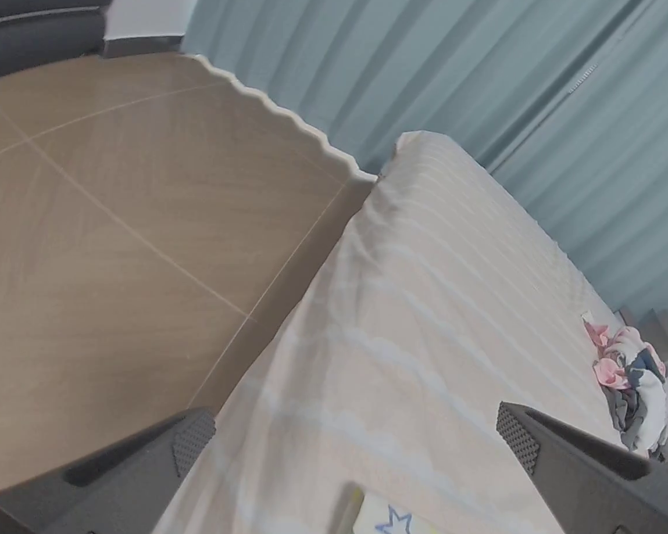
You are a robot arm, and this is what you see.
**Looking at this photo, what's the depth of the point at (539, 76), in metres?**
About 0.928 m.

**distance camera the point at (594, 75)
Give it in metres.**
About 0.816 m.

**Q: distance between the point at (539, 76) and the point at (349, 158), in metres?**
About 0.954 m.

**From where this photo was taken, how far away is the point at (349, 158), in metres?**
About 1.465 m.

